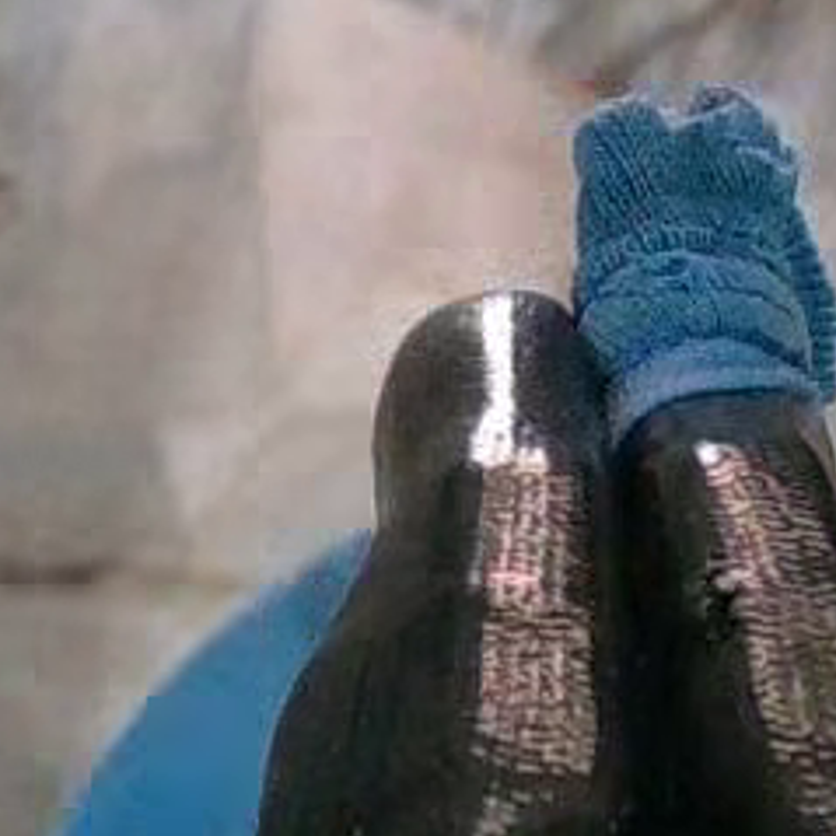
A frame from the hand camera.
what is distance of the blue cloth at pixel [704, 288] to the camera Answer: 89 mm.
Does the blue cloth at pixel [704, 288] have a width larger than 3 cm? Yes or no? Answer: No.
